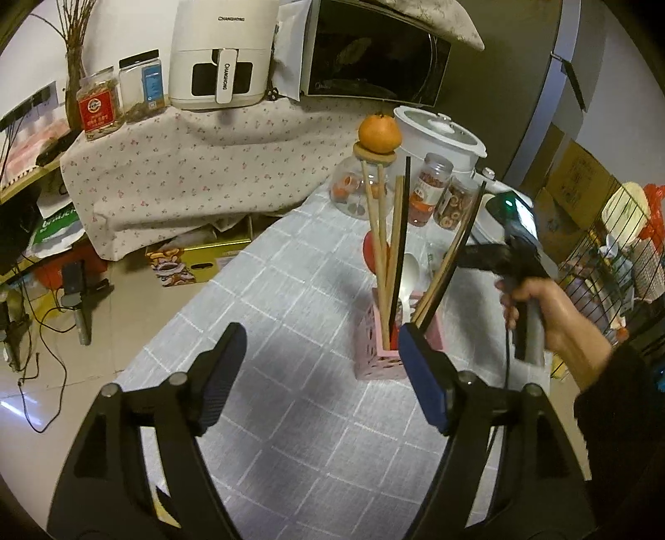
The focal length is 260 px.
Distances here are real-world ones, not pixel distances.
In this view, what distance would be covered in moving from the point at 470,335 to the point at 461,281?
11.3 cm

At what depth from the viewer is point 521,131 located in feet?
1.77

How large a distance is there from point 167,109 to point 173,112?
1.16 inches

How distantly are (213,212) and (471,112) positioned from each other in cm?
89.2

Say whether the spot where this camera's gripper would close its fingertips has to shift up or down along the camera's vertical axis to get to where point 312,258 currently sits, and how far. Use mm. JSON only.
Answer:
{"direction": "up", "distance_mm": 40}

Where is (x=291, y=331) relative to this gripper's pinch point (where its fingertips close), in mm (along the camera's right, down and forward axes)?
(-37, 55, 190)

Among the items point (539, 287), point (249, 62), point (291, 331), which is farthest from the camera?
point (249, 62)

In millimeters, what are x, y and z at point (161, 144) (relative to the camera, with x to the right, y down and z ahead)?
(-337, -246, 419)

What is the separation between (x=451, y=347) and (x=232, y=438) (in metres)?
0.32

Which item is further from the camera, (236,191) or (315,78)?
(236,191)

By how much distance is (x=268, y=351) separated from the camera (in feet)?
0.97

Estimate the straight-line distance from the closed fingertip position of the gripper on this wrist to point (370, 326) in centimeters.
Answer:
14.1

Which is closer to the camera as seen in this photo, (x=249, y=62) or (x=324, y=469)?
(x=324, y=469)

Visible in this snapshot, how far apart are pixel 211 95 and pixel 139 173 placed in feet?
0.74

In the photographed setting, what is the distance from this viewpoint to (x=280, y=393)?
26.6 centimetres

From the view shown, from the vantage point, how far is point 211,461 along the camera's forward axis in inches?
7.71

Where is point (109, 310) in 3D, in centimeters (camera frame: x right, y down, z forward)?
(-59.6, 13.6, 52.7)

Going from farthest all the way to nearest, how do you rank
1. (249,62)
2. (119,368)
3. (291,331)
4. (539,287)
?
(119,368) → (249,62) → (291,331) → (539,287)

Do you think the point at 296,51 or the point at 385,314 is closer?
the point at 385,314

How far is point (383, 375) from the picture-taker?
275mm

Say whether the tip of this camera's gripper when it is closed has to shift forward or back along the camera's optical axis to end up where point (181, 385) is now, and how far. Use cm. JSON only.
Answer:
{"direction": "back", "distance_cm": 6.1}

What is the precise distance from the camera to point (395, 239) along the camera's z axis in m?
0.22

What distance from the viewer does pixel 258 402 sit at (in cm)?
25.4

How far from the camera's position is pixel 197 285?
24.83 inches

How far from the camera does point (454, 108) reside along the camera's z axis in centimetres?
72.5

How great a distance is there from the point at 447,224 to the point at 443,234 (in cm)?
2.9

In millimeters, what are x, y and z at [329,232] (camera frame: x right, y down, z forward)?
(15, -51, 449)
